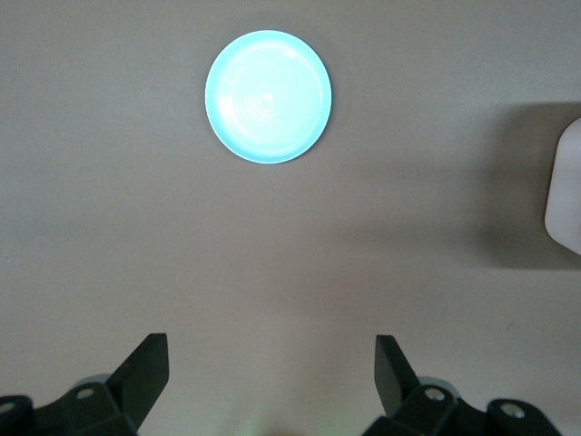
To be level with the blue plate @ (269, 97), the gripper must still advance 38 cm.
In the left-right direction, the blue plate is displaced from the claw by 3 cm left.
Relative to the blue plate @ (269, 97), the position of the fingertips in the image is lower.
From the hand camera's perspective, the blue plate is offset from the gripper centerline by 22 cm up.
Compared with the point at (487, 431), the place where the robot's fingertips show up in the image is higher.
